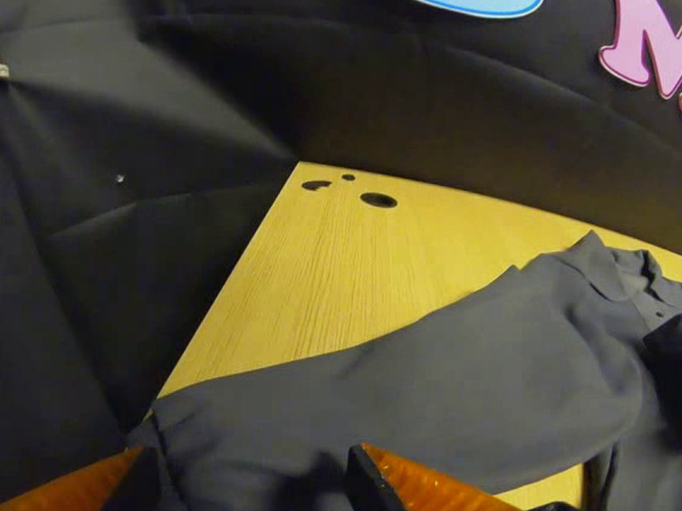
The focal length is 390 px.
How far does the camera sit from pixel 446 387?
24.0cm

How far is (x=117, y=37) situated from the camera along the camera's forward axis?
388mm

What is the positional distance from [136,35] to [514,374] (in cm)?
62.6

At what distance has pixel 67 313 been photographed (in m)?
0.44

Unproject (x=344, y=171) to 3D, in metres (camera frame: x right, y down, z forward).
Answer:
(0.010, -0.157, 0.625)

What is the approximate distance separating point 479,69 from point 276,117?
0.32 meters

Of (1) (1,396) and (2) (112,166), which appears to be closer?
(1) (1,396)

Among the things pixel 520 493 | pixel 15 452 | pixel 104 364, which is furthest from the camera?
pixel 104 364

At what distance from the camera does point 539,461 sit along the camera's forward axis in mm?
191

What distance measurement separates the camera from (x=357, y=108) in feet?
1.80

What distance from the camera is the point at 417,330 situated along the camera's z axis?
28.4 centimetres

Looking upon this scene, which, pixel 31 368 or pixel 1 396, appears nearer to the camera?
pixel 1 396

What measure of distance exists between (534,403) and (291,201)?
1.268ft

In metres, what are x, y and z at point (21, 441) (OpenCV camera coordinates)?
(-0.409, 0.282, 0.319)

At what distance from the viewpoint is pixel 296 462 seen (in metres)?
0.17

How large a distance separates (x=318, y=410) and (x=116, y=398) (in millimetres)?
507

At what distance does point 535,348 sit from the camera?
0.941 ft

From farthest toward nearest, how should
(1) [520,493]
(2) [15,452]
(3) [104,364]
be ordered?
(3) [104,364], (2) [15,452], (1) [520,493]

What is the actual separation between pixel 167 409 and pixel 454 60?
576mm

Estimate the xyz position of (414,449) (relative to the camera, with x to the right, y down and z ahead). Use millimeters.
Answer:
(48, 122, 193)

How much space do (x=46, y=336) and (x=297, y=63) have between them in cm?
56.4

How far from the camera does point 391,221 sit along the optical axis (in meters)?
0.48

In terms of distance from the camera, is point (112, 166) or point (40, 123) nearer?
point (40, 123)
